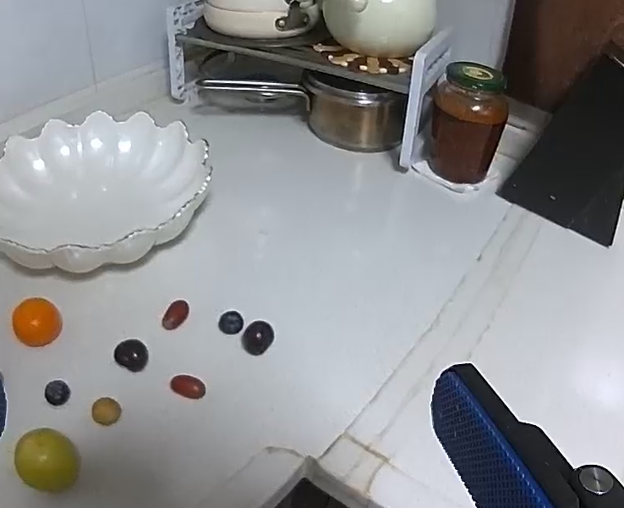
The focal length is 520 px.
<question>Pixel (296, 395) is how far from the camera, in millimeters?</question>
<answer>About 418 mm from the camera.</answer>
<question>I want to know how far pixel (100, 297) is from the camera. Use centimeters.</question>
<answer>47.5 cm, roughly.</answer>
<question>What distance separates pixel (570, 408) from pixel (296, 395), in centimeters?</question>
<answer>Around 25.1 cm.</answer>
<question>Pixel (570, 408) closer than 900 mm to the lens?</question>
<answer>Yep</answer>
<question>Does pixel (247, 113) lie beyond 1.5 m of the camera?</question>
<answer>Nope</answer>
